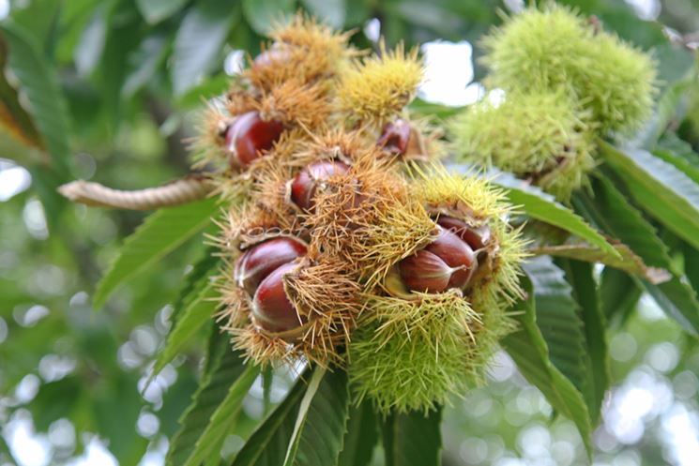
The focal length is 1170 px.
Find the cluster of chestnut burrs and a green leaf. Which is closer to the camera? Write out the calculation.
Cluster of chestnut burrs: pixel (355, 222), depth ≈ 37.6 cm
Green leaf: pixel (543, 368), depth ≈ 42.6 cm
Depths: 37.6 < 42.6
Closer: cluster of chestnut burrs
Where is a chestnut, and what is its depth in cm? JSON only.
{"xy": [265, 261], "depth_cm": 38.5}
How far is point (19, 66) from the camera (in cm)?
60.5
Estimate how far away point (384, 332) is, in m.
0.376
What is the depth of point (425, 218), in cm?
37.6
